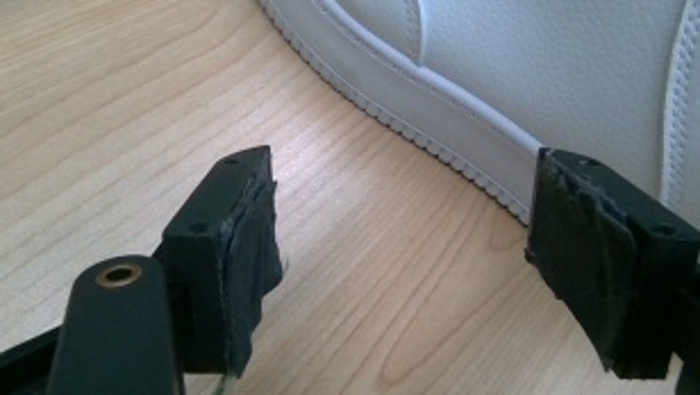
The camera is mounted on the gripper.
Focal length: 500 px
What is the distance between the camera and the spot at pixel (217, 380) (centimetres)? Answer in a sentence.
From the lens, the spot at pixel (217, 380) is about 13.0 cm away.
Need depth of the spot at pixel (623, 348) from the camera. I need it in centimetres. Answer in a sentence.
The distance from the camera to the spot at pixel (623, 348) is 7.5 cm.
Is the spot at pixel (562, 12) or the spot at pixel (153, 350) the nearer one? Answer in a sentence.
Between the spot at pixel (153, 350) and the spot at pixel (562, 12), the nearer to the camera turns out to be the spot at pixel (153, 350).
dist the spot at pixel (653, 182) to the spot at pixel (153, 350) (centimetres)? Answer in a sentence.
The Euclidean distance from the spot at pixel (653, 182) to the spot at pixel (153, 350) measures 12.5 cm.
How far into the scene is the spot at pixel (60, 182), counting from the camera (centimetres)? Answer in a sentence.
The spot at pixel (60, 182) appears at a camera distance of 14.0 cm.
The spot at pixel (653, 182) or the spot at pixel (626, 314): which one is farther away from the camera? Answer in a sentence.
Depth comparison of the spot at pixel (653, 182) and the spot at pixel (626, 314): the farther is the spot at pixel (653, 182).
